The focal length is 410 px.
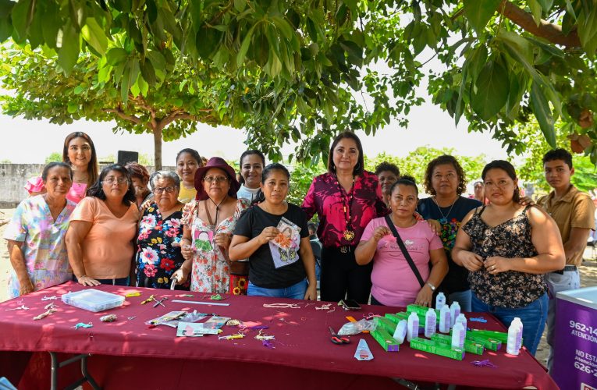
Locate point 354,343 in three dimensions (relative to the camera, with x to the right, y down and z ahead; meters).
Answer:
(0.31, 0.81, 2.21)

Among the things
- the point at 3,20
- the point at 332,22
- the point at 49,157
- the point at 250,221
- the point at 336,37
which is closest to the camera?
the point at 3,20

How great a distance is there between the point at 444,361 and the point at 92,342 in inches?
74.7

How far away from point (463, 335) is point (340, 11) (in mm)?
2007

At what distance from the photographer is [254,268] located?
3129mm

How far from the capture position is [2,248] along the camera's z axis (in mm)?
9289

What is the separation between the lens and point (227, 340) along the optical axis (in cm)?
223

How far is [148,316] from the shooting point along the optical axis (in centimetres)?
259

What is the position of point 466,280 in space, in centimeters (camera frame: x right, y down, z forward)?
(133, 68, 324)

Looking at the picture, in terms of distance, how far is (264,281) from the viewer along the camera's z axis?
309 cm

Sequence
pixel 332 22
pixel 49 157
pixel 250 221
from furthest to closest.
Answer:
pixel 49 157 → pixel 332 22 → pixel 250 221

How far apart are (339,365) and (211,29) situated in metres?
1.69

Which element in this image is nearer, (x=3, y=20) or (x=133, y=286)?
(x=3, y=20)

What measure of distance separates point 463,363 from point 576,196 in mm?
2303

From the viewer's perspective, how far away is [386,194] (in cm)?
430

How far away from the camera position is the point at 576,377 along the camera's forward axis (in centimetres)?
267

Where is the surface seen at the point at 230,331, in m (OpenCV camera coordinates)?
(-0.40, 0.79, 2.38)

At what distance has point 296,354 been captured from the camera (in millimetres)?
2094

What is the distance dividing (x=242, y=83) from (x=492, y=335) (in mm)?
3232

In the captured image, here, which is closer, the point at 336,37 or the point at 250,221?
the point at 336,37

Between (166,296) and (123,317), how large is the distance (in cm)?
46

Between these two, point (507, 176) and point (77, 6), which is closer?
point (77, 6)

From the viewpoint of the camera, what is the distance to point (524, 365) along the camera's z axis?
6.49 feet
